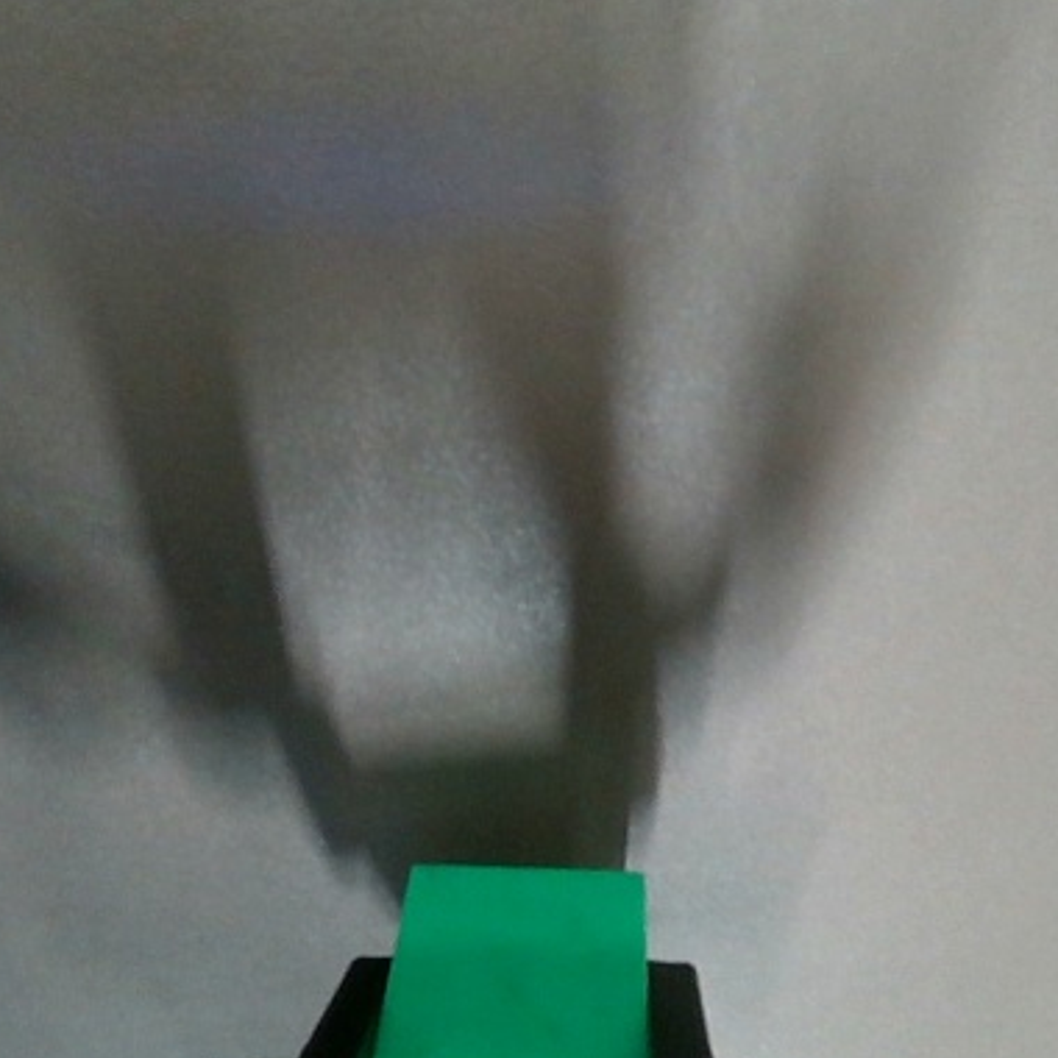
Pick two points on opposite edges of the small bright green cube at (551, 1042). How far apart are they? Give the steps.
Real size ≈ 3.3 cm
Edge pixels: (380, 1042), (647, 1042)
Size in pixels = 647 - 380 = 267 px
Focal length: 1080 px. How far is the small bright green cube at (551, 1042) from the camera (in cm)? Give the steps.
Depth = focal length * real size / size in pixels = 1080 * 3.3 / 267 = 13.3 cm
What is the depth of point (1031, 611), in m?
0.147
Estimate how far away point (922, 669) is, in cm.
15.3
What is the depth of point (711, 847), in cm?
17.5
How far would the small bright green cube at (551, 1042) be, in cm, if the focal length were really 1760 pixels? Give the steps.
Depth = focal length * real size / size in pixels = 1760 * 3.3 / 267 = 21.8 cm
